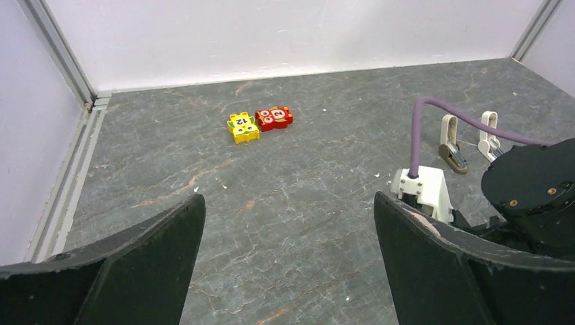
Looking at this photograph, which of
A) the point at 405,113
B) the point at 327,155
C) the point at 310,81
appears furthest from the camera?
the point at 310,81

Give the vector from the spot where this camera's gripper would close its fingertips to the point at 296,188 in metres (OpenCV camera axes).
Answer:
(0.010, 0.024, 0.348)

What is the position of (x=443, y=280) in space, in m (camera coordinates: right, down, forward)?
(0.042, 0.033, 0.081)

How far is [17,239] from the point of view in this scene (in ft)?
1.411

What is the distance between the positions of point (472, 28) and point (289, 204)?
0.732 m

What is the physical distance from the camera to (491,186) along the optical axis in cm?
22.1

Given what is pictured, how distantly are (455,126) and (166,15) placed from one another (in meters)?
0.618

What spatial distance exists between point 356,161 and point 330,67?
34.3 cm

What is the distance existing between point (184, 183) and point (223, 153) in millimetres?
91

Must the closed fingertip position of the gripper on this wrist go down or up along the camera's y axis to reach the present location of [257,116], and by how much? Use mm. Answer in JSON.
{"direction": "up", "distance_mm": 114}

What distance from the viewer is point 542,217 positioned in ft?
0.647

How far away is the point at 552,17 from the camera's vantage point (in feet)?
2.562

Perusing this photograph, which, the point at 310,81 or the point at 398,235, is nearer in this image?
the point at 398,235

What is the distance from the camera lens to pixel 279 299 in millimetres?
374

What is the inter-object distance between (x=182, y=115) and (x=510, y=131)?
70.1 centimetres

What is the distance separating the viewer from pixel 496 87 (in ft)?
2.437

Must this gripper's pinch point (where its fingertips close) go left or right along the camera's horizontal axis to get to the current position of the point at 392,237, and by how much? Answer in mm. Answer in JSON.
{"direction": "right", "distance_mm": 44}

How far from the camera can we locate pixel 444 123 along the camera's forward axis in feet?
1.778

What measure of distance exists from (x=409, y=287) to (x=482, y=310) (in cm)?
4.1

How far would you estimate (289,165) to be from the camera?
1.741 ft

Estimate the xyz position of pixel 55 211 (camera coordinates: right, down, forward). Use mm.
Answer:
(-373, 76, 457)

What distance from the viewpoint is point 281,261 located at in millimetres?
409

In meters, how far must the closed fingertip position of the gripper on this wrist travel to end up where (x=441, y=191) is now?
0.182

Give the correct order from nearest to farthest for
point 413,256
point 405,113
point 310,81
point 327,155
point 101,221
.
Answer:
point 413,256 → point 101,221 → point 327,155 → point 405,113 → point 310,81

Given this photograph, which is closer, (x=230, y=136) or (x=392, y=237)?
(x=392, y=237)

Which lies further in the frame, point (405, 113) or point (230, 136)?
point (405, 113)

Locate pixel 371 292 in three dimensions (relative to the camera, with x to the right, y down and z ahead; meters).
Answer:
(0.104, 0.170, 0.384)
